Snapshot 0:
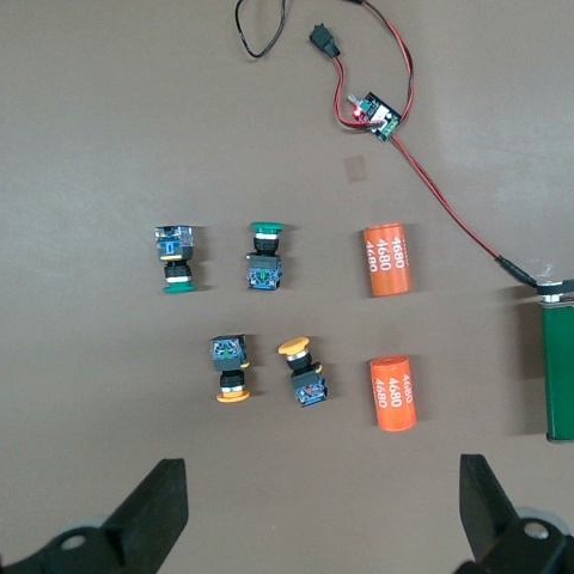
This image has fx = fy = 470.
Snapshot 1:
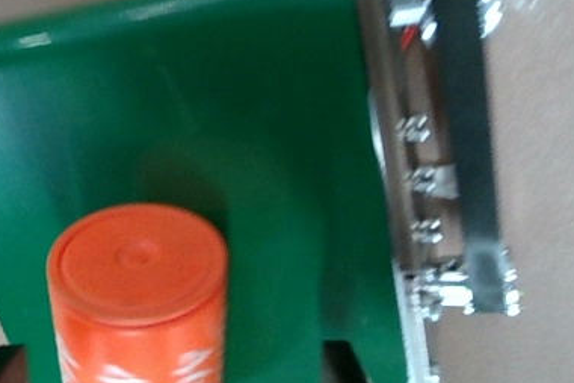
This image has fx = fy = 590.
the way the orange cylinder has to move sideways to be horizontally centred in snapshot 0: left.
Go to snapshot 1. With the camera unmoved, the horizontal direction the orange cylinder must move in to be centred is right.
